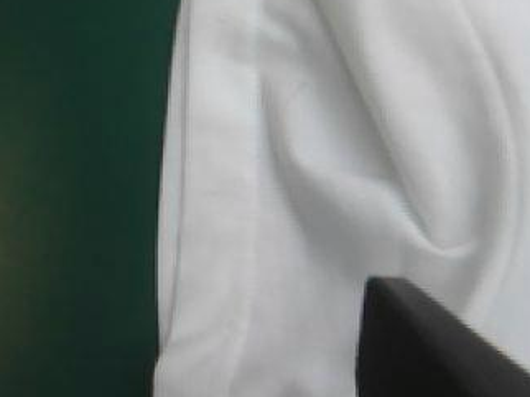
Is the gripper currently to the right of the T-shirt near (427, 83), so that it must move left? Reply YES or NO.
NO
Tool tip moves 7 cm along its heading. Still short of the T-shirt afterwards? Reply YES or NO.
YES
